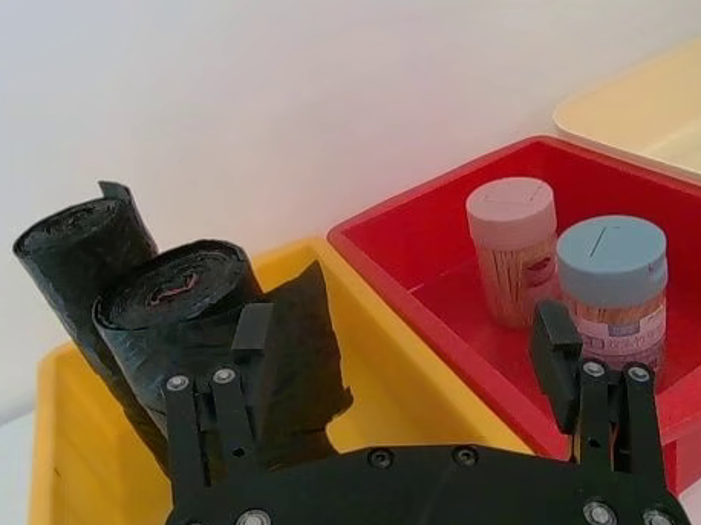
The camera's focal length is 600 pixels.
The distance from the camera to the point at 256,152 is 17 inches.
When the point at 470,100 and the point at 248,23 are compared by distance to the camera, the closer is the point at 248,23.
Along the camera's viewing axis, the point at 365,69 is 17 inches out.
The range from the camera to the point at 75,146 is 15 inches.
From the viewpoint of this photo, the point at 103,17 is 14 inches away.
